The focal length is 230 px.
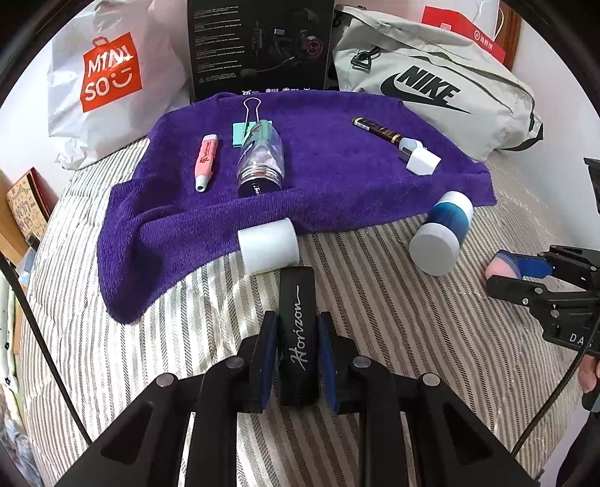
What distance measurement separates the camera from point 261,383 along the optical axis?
0.070 meters

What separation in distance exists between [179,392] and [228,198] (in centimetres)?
14.5

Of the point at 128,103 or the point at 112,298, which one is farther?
the point at 128,103

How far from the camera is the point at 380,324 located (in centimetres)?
12.9

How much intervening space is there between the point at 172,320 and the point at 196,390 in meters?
0.072

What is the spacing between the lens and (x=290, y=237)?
125 millimetres

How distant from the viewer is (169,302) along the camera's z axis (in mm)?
130

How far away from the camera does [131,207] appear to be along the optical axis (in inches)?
4.69

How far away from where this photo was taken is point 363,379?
0.068m

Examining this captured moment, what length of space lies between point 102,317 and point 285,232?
14.5 cm

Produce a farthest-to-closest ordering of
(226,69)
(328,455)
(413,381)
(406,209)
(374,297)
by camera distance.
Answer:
(226,69)
(406,209)
(374,297)
(328,455)
(413,381)

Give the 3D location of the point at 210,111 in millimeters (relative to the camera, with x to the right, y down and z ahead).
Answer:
(-104, -180, 223)

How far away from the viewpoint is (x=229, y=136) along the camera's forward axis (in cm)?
22.6

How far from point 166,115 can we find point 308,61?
22.7 centimetres

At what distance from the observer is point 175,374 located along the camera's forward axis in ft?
0.350

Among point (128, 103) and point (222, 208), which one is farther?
point (128, 103)

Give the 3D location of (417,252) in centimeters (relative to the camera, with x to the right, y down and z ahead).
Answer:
(8.5, -0.5, 14.6)
